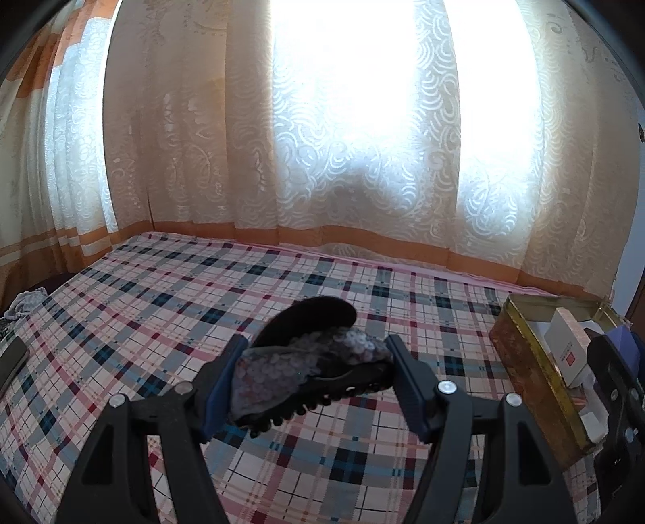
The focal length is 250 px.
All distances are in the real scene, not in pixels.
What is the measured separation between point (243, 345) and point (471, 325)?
26.3cm

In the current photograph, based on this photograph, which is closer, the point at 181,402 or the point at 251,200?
the point at 181,402

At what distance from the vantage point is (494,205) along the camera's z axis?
27.5 cm

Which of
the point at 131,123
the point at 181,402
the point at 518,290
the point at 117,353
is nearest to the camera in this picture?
the point at 181,402

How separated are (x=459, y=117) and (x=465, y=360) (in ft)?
0.96

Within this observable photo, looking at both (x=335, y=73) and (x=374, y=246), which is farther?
(x=374, y=246)

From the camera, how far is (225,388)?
7.8cm

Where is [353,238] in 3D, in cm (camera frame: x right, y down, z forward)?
(6.2, -6.2, 39.8)

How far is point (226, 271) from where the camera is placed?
1.093 ft

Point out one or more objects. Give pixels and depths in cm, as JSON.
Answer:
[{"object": "sequined strap", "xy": [310, 371], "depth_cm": 8.8}, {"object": "plaid bedspread", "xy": [161, 306], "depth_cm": 25.5}]

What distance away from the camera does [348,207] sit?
37.9cm

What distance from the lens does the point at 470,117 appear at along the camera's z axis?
0.23 metres

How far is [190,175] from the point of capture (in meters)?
0.38

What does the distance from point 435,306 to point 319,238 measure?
21.0 centimetres

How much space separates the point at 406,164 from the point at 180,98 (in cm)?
39.4

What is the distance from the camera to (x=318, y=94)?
0.27 m

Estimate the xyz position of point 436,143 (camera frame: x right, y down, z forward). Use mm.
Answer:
(156, -170, 256)

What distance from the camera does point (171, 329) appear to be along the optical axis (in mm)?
225
